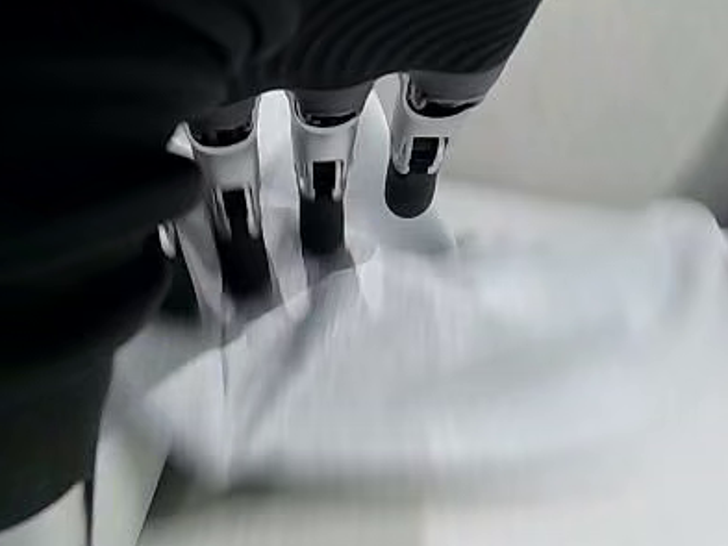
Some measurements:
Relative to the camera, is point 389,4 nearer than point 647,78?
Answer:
yep
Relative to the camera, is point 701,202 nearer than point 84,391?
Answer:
nope
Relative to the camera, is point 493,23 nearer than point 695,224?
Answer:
yep
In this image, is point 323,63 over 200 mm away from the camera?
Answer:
nope
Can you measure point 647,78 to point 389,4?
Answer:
540 mm
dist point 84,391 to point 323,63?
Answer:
57 mm
